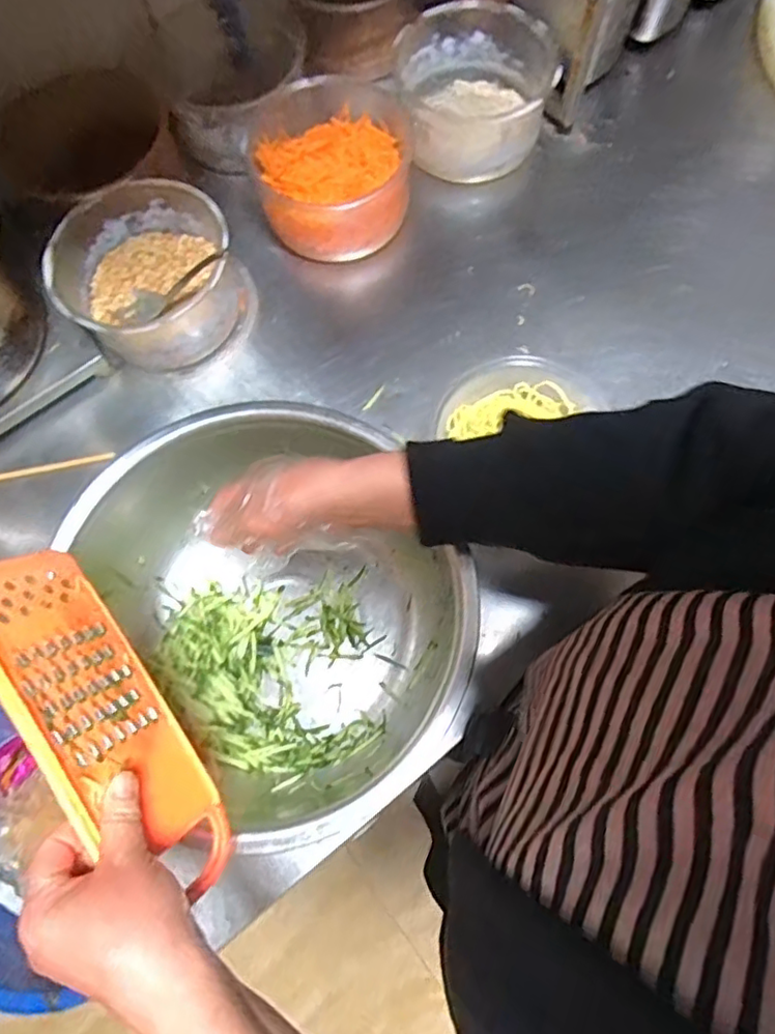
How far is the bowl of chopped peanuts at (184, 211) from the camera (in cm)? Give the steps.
Opposite edges: (43, 285), (247, 285)
Real size ≈ 21.3 cm
Size in the image = 247 - 43 = 204 px
Focal length ≈ 620 px
Depth = focal length * real size / size in the image = 620 * 21.3 / 204 = 64.7 cm
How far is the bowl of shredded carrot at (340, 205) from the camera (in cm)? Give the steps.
Opposite edges: (328, 76), (328, 263)
Real size ≈ 20.8 cm
Size in the image = 263 - 76 = 187 px
Depth = focal length * real size / size in the image = 620 * 20.8 / 187 = 69.0 cm
